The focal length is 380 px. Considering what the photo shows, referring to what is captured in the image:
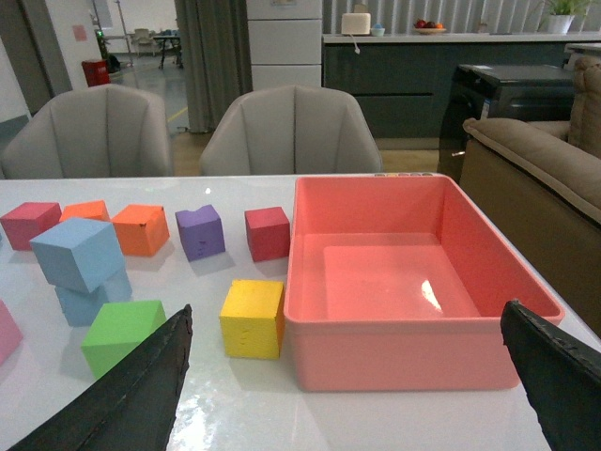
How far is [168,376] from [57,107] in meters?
1.218

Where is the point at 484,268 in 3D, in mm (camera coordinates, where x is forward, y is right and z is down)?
(464, 228, 48)

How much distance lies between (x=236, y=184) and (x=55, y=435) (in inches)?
31.67

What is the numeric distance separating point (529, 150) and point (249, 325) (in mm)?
1324

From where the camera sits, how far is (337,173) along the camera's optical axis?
1.075m

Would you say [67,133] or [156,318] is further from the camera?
[67,133]

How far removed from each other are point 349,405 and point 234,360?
13.6cm

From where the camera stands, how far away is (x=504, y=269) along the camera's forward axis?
0.414m

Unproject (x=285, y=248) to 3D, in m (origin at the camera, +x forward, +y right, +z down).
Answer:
(0.582, -0.025, 0.029)

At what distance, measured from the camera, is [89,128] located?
3.479 feet

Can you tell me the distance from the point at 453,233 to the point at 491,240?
120 millimetres

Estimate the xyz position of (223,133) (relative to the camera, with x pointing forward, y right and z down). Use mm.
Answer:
(983, -203, -253)

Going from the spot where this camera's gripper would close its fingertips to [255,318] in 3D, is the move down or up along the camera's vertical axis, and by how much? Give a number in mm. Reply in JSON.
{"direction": "down", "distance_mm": 69}

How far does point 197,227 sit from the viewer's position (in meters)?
0.562

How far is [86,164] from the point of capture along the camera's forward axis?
109.2cm

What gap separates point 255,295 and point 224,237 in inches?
10.19

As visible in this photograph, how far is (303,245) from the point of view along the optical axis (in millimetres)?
619

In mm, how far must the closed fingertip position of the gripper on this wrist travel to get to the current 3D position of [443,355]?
291

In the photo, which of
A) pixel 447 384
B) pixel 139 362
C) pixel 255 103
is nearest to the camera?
pixel 139 362

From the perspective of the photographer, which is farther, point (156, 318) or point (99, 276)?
point (99, 276)

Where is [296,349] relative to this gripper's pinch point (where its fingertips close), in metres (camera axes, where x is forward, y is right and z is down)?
(0.248, -0.012, 0.089)

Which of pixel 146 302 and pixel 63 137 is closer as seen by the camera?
pixel 146 302

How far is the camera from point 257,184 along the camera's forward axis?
0.845m

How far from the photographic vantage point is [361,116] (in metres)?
1.032

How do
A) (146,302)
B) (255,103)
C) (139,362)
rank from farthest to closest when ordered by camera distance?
(255,103) → (146,302) → (139,362)

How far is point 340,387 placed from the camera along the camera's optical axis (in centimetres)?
37.5

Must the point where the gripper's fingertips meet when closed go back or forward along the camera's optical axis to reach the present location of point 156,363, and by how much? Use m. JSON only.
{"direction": "back", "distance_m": 0.021}
